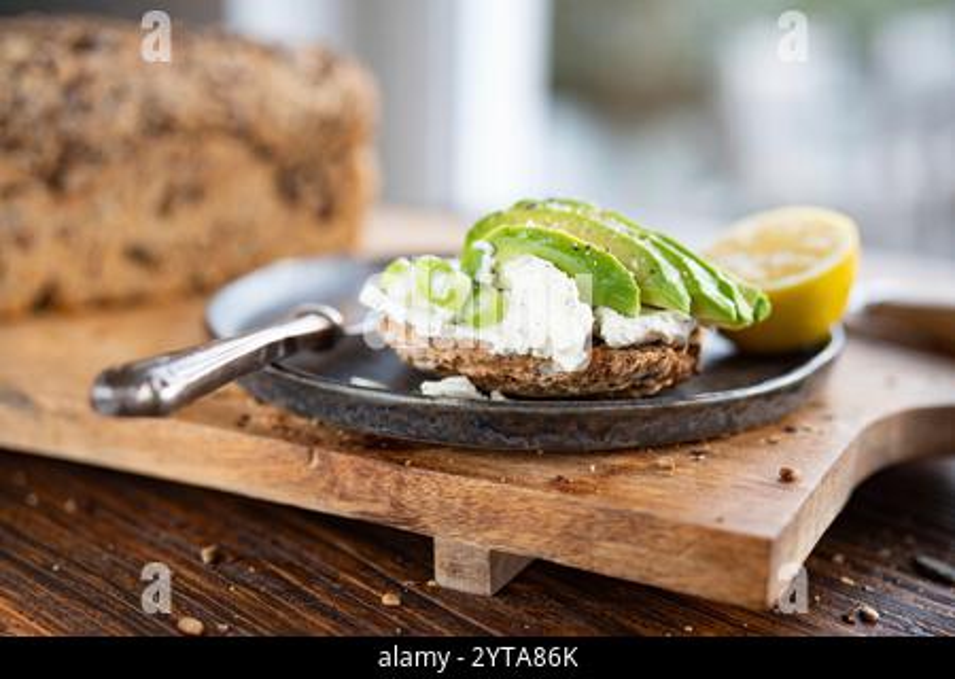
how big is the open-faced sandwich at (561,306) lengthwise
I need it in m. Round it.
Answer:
I'd say 0.12 metres.
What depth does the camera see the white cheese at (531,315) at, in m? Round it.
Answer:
Close to 0.54 metres.
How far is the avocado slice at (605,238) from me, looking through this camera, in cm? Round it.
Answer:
56 centimetres, roughly.
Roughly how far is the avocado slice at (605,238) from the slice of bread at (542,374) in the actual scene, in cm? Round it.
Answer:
I'd say 5 centimetres.
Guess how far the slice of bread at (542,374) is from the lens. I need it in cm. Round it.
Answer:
About 55 centimetres from the camera.
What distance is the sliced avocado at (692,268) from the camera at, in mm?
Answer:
Close to 558 millimetres.
